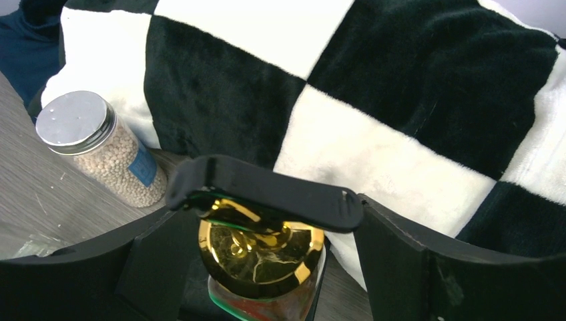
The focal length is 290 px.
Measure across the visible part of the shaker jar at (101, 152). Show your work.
Physical size ≈ 6.0 cm
Opposite edges: (86, 174), (124, 122)
Size in the image = √((124 − 86)² + (174 − 122)²) = 64 px
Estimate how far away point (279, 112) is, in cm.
21.7
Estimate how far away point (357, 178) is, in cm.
20.4
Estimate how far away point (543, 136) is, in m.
0.17
